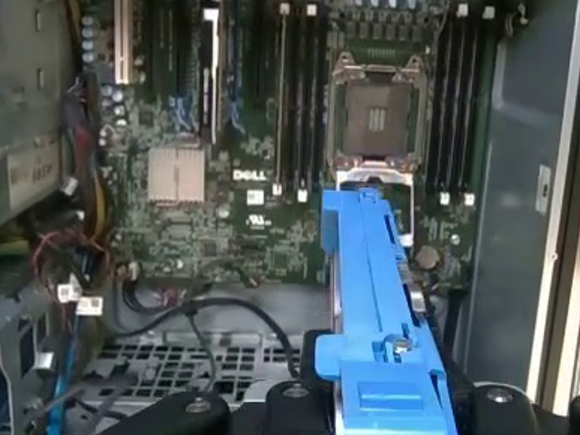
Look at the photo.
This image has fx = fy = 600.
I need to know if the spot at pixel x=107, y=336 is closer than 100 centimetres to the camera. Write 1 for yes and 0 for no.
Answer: 1
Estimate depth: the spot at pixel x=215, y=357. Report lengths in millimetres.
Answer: I'd estimate 522 millimetres.
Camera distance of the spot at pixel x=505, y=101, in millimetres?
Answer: The spot at pixel x=505, y=101 sits about 447 millimetres away.
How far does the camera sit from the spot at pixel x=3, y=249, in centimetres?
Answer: It's 43.5 centimetres away.
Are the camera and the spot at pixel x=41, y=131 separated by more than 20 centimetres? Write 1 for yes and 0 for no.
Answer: 1
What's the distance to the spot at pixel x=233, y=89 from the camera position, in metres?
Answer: Looks like 0.465 metres.
